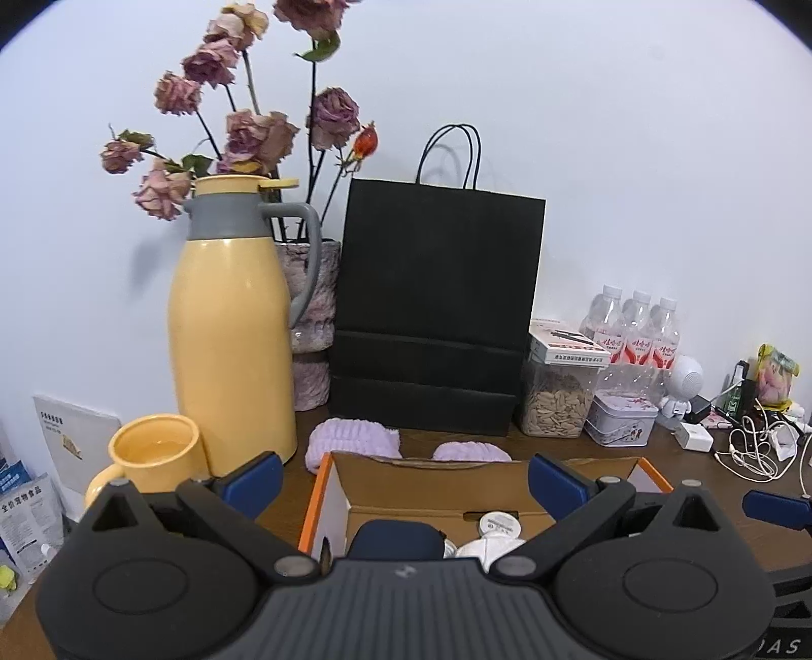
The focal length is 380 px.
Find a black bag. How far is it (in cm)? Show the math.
Position in the image: (438, 266)
Opposite edges: (340, 264), (534, 288)
Size in the image = sqrt((534 - 340)**2 + (288 - 264)**2) = 195 px
Physical size ~ 24.6 cm
Distance = focal length * physical size / size in the image = 380 * 24.6 / 195 = 47.9 cm
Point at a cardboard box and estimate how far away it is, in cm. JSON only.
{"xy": [356, 489], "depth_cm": 33.6}
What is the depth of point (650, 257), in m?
0.53
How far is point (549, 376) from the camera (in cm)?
48.4
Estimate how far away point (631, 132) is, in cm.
45.7
